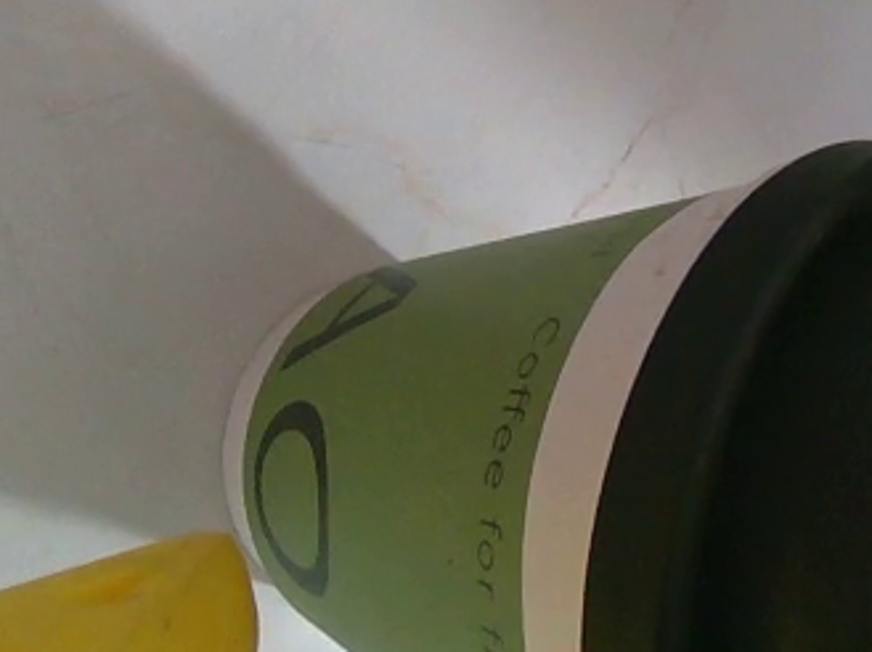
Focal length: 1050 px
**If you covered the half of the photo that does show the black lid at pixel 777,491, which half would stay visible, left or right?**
left

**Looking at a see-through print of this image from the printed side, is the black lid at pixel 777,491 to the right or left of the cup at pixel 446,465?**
right

